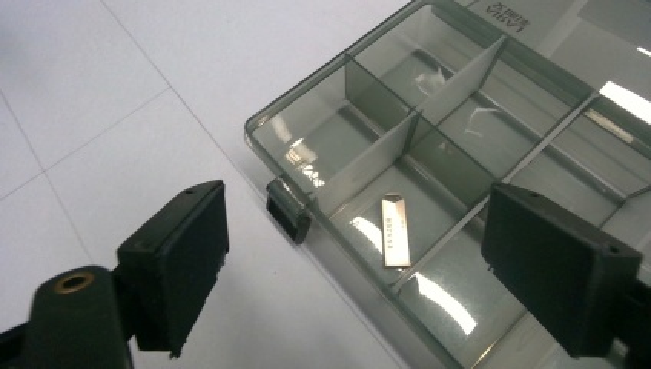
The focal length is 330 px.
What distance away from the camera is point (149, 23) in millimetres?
243

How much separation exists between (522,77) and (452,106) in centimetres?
5.4

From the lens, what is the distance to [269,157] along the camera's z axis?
0.147 meters

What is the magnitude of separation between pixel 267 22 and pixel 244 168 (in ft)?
0.370

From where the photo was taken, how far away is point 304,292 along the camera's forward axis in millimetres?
165

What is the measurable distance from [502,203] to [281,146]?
0.132m

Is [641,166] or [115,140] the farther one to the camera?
[115,140]

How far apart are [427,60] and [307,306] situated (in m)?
0.164

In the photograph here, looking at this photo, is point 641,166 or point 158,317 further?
point 641,166

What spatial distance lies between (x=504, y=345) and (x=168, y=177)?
195mm

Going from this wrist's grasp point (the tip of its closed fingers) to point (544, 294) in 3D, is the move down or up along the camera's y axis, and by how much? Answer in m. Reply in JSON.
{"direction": "down", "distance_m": 0.018}

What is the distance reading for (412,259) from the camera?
166mm

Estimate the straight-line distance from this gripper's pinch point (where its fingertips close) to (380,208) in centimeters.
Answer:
6.8

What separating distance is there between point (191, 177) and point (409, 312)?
141 mm

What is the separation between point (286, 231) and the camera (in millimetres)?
167

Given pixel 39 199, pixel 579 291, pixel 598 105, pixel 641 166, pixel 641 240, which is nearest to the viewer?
pixel 579 291

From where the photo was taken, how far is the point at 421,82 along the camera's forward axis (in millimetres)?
206

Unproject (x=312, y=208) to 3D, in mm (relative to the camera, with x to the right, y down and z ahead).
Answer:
(-5, 10, 140)

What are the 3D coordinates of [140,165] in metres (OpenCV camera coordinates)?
(-0.111, -0.011, 0.200)

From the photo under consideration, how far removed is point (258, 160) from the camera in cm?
19.5

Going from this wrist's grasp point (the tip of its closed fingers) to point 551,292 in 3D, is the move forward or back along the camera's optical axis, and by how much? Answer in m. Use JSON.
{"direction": "back", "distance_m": 0.041}

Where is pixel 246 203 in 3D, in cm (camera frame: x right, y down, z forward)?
(-4.4, 1.1, 18.5)

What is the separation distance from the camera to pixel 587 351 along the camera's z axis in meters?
0.065

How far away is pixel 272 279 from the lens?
0.169 meters

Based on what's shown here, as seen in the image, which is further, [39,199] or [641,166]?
[39,199]

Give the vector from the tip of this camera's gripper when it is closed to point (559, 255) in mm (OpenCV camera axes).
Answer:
(40, 8, -44)

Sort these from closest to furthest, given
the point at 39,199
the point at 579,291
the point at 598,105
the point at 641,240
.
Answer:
the point at 579,291, the point at 641,240, the point at 598,105, the point at 39,199
